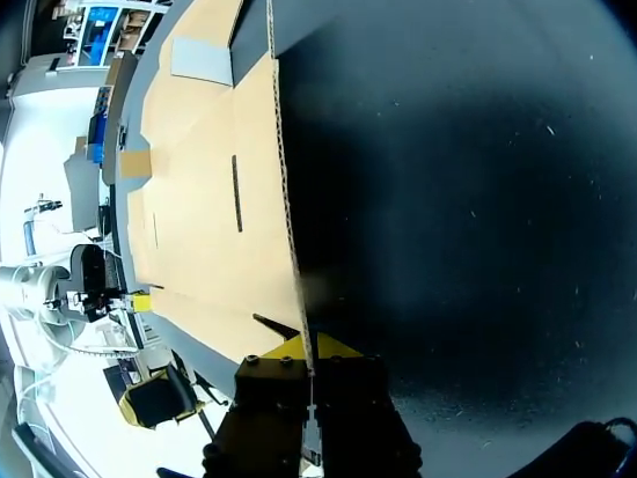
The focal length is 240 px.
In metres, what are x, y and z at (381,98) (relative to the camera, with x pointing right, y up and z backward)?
(0.022, 0.048, -0.072)

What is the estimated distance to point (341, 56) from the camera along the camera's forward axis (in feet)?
0.255

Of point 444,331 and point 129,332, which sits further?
point 129,332

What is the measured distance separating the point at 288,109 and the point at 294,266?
70 mm

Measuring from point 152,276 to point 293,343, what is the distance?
0.276 metres

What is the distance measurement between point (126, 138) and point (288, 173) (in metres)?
0.585

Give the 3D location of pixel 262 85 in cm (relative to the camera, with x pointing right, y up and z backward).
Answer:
(-2.8, 7.9, -10.5)

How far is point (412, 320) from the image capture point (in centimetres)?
7.5

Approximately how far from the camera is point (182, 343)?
9.44 inches

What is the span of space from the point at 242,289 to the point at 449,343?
0.107 meters

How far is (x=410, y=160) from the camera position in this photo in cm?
7.0

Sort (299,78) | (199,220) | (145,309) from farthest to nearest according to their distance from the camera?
1. (145,309)
2. (199,220)
3. (299,78)

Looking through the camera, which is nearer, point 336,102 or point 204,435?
point 336,102

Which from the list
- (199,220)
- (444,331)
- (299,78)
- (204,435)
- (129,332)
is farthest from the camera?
(204,435)

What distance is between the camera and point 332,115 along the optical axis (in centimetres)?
8.4

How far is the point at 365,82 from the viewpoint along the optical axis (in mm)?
74

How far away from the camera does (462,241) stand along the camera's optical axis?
0.206 ft

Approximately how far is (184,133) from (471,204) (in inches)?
8.23

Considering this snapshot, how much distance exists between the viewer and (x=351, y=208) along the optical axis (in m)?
0.085

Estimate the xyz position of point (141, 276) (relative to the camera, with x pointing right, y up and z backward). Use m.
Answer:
(-0.253, -0.051, -0.280)

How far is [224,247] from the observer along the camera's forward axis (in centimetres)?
13.8

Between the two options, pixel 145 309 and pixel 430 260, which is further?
pixel 145 309

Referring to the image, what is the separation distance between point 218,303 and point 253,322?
41 millimetres
